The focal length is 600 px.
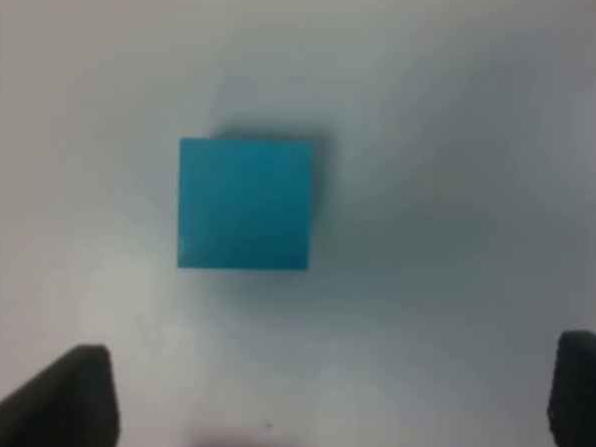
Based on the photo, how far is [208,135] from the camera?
21.5cm

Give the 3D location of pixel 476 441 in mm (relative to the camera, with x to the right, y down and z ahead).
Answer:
(65, 79, 219)

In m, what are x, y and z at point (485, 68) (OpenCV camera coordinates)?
(0.067, -0.055, 0.216)

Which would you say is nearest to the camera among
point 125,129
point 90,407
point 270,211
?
point 90,407

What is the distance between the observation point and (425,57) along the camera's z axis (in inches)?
8.48

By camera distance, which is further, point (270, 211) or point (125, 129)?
point (125, 129)

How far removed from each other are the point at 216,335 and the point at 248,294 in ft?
0.061

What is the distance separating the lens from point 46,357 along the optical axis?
21.6 centimetres

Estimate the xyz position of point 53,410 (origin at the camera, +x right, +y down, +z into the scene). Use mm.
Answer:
(-38, 29, 95)

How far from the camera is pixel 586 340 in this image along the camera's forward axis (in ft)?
0.361

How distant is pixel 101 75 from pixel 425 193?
12.2 cm

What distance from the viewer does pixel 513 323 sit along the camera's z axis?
0.218 m

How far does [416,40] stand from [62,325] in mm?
162

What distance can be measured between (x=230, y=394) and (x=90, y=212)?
8.2 cm

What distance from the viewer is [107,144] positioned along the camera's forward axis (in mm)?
214

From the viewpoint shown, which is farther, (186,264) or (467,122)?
(467,122)

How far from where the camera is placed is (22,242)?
0.214 metres

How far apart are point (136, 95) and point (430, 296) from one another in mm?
127

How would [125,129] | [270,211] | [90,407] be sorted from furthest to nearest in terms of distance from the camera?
[125,129] > [270,211] > [90,407]

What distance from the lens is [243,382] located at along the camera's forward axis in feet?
0.713

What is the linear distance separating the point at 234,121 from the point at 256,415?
106 mm

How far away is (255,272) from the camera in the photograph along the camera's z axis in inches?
8.51

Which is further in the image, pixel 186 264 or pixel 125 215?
pixel 125 215
